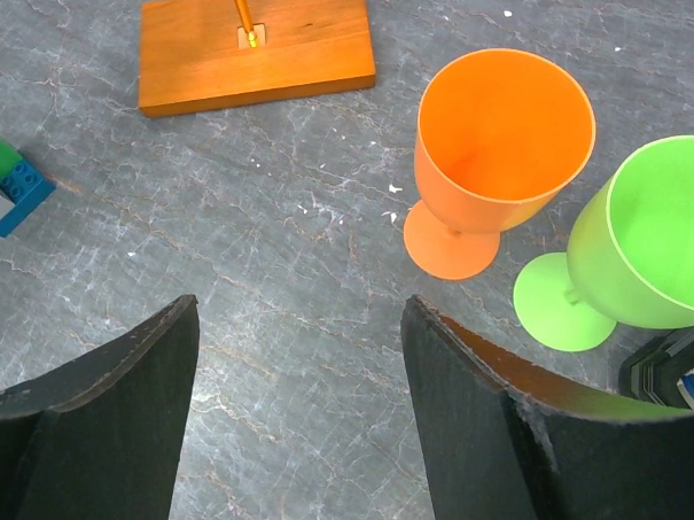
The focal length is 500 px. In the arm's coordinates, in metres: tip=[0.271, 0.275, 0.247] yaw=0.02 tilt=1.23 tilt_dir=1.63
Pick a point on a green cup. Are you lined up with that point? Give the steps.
Green cup: at (677, 261)
Going straight down, the gripper lands at: (338, 376)
Error right in the picture ~ 0.195 m
Error up in the picture ~ 0.050 m
Picture right, in the arm's axes = (cos(yaw), sin(yaw)) = (cos(0.02), sin(0.02)) = (1.000, 0.020)
Picture up, in the arm's axes = (-sin(yaw), cos(yaw)) = (-0.020, 1.000)
Move = error right * picture right + error up * picture up = 0.195 * (1.000, 0.020) + 0.050 * (-0.020, 1.000) = (0.194, 0.054) m
Goal = tip + move = (0.271, 0.275) + (0.194, 0.054) = (0.465, 0.329) m
Length of the move = sqrt(0.194**2 + 0.054**2) = 0.201 m
Lined up (within 0.02 m)? 0.201 >= 0.02, so no
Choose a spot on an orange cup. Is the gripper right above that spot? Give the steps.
Orange cup: at (505, 129)
Going straight down, the gripper lands at: (338, 376)
Error right in the picture ~ 0.108 m
Error up in the picture ~ 0.130 m
Picture right, in the arm's axes = (cos(yaw), sin(yaw)) = (cos(0.02), sin(0.02)) = (1.000, 0.020)
Picture up, in the arm's axes = (-sin(yaw), cos(yaw)) = (-0.020, 1.000)
Move = error right * picture right + error up * picture up = 0.108 * (1.000, 0.020) + 0.130 * (-0.020, 1.000) = (0.105, 0.132) m
Goal = tip + move = (0.271, 0.275) + (0.105, 0.132) = (0.376, 0.407) m
Length of the move = sqrt(0.105**2 + 0.132**2) = 0.169 m
Lined up (within 0.02 m)? 0.169 >= 0.02, so no
